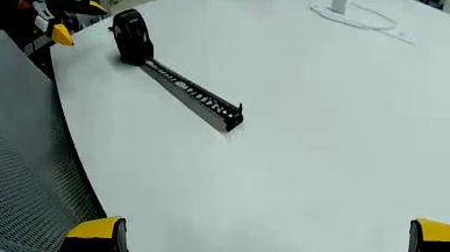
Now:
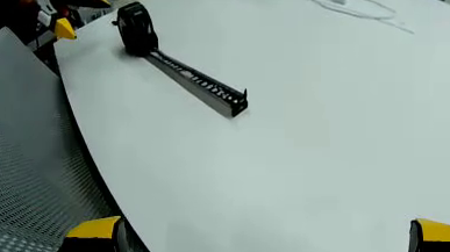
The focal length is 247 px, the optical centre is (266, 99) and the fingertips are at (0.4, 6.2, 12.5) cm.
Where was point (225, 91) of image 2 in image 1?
[219, 104]
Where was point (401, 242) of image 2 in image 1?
[401, 244]
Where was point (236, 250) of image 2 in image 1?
out of view
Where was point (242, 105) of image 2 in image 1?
[237, 120]
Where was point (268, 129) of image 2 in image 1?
[263, 140]
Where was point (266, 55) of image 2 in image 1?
[263, 66]
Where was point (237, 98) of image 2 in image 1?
[232, 112]
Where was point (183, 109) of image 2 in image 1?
[176, 122]
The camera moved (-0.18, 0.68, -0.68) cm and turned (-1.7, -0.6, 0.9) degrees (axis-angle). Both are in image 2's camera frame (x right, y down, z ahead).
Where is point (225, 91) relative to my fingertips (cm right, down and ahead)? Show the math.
In image 1: (219, 104)
Lens distortion: small
Without the rotation = (219, 104) rotated by (1.7, 0.6, -0.9) degrees = (222, 97)
Parallax in y = 97 - 91 = 6 px, too small to triangulate
Estimated depth: about 28.2 cm
Right of the camera = (x - centre x) * depth / focal length = (225 - 266) * 28.2 / 247 = -4.7 cm
Down from the camera = (y - centre y) * depth / focal length = (91 - 99) * 28.2 / 247 = -0.9 cm
From the fingertips = (right, down, depth) - fingertips = (-4.7, -0.9, 28.2) - (0.4, 6.2, 12.5) = (-5.1, -7.1, 15.7) cm
Between the fingers? no
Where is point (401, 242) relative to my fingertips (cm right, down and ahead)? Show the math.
In image 1: (401, 244)
Lens distortion: too large to triangulate
Estimated depth: about 14.9 cm
Right of the camera: about 10.7 cm
Down from the camera: about 11.3 cm
From the fingertips = (right, down, depth) - fingertips = (10.7, 11.3, 14.9) - (0.4, 6.2, 12.5) = (10.3, 5.1, 2.4) cm
Between the fingers? no
